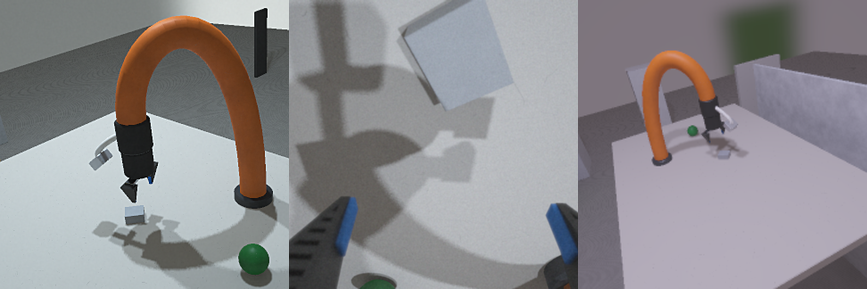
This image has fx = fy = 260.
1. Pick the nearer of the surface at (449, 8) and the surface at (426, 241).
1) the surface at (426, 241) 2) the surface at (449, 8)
2
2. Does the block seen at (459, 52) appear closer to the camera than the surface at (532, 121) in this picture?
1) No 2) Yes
2
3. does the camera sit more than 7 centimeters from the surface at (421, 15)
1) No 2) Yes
2
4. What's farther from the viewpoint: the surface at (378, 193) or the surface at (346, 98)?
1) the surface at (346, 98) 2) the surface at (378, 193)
2
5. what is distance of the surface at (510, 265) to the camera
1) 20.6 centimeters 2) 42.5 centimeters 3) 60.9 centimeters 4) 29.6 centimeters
4
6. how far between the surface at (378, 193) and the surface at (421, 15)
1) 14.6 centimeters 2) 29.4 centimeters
1
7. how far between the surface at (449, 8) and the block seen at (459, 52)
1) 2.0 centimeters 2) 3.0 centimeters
1
